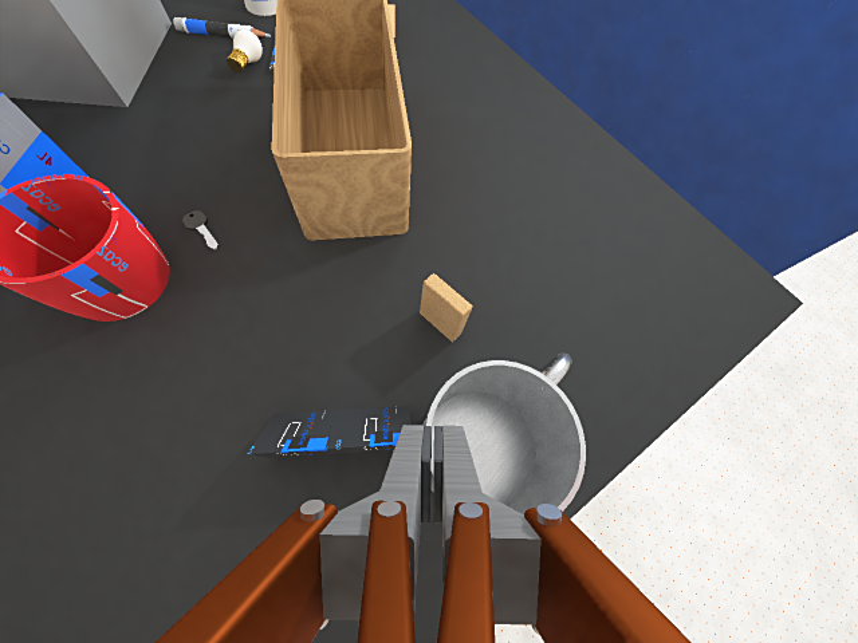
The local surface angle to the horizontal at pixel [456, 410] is 0 degrees.
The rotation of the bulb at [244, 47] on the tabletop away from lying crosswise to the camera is 78 degrees.
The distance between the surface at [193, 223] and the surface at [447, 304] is 24.7cm.
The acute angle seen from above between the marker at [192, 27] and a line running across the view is 4 degrees.
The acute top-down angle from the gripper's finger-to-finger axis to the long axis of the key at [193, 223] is 49 degrees.
